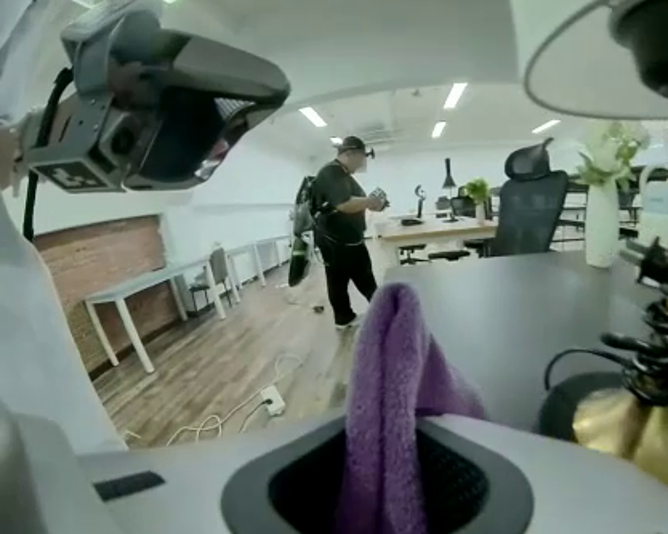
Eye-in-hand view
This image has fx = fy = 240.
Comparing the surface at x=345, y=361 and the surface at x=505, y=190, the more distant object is the surface at x=345, y=361.
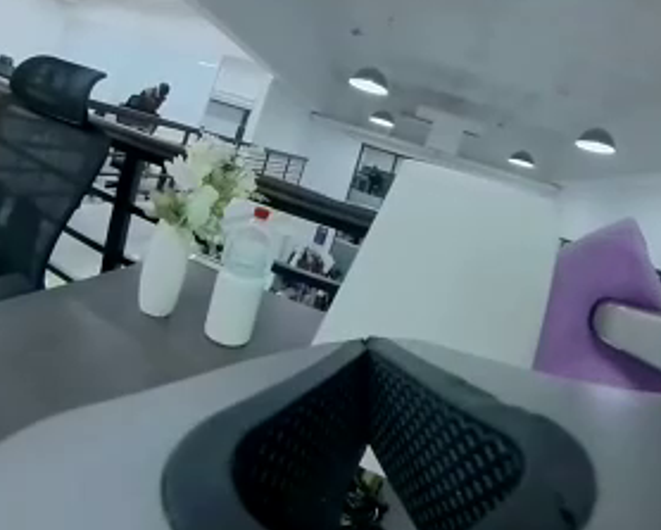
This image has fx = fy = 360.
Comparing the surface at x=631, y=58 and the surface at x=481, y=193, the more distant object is the surface at x=631, y=58.
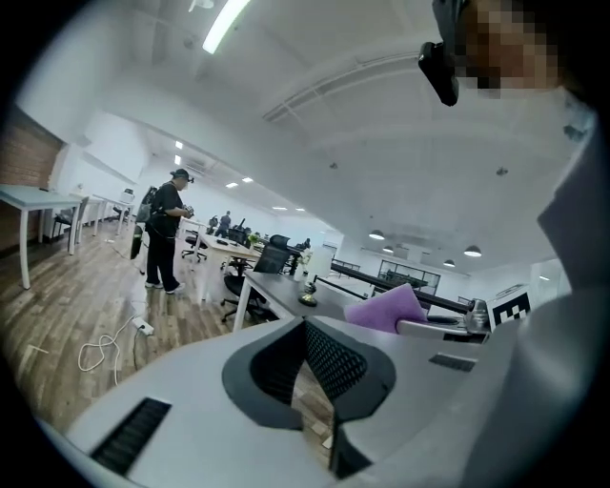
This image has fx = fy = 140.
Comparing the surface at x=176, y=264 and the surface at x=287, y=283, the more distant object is the surface at x=176, y=264.
